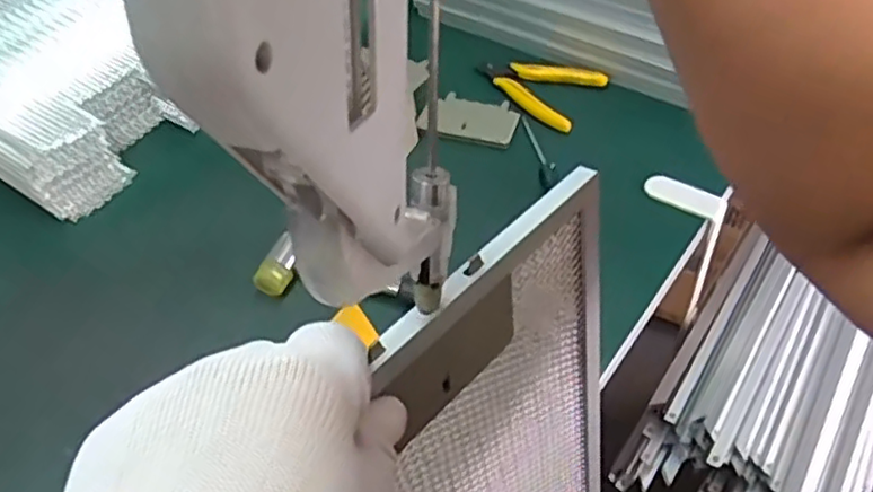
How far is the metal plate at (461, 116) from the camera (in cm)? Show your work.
Edges: (423, 108), (516, 128)
True span across the view ~ 8.6 cm
Apparent span = sqrt((516 - 423)**2 + (128 - 108)**2) = 95 px
Focal length ~ 730 px
Distance from the camera = focal length * true span / apparent span = 730 * 8.6 / 95 = 66.1 cm
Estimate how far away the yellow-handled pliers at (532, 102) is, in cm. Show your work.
Edges: (477, 69), (608, 84)
True span across the view ~ 12.1 cm
Apparent span = sqrt((608 - 477)**2 + (84 - 69)**2) = 132 px
Distance from the camera = focal length * true span / apparent span = 730 * 12.1 / 132 = 66.9 cm
